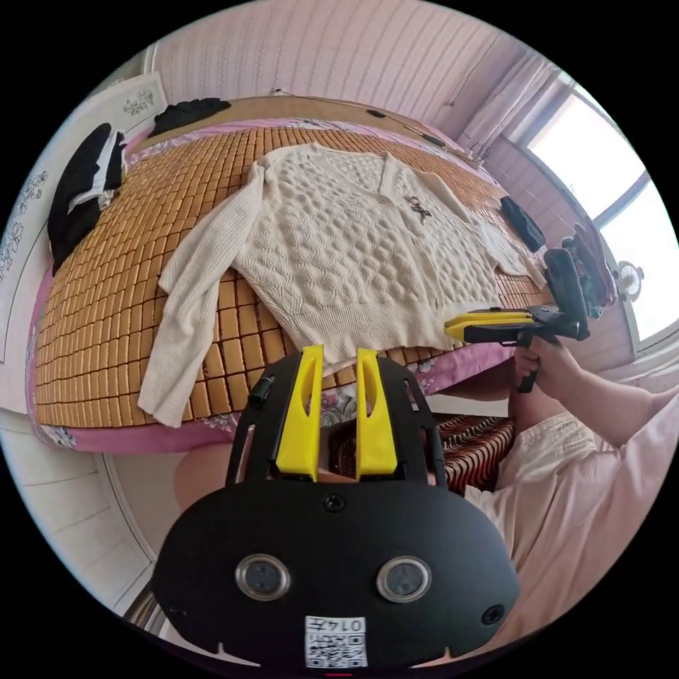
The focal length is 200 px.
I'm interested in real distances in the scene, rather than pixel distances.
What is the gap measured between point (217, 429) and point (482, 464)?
451mm

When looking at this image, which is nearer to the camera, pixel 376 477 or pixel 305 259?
pixel 376 477

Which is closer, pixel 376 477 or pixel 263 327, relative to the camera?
pixel 376 477

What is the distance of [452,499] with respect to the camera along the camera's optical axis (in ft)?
0.15

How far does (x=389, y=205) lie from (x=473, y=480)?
1.903 feet

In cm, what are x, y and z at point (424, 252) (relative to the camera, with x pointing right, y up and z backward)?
(15.8, 17.7, -33.3)

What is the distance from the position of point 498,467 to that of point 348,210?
598mm

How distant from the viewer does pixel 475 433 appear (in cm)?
36.6

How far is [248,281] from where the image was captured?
0.24 m

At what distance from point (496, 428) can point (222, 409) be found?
1.721ft

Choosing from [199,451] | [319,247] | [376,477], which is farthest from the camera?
[319,247]

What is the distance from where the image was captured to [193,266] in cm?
20.7

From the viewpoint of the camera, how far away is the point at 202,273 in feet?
0.68

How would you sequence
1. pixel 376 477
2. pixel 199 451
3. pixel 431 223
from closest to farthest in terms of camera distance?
pixel 376 477, pixel 199 451, pixel 431 223

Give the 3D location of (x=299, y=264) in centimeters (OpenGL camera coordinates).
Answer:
(-5.9, 11.6, -26.6)

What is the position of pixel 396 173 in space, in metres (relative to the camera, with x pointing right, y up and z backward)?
(0.169, 0.527, -0.456)

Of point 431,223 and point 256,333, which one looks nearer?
point 256,333

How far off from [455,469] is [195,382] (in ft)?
1.40

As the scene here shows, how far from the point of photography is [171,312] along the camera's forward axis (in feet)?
0.64

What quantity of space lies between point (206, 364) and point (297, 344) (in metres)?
0.12

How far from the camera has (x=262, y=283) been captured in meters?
0.24

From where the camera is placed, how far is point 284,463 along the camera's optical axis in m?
0.06

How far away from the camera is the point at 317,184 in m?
0.34
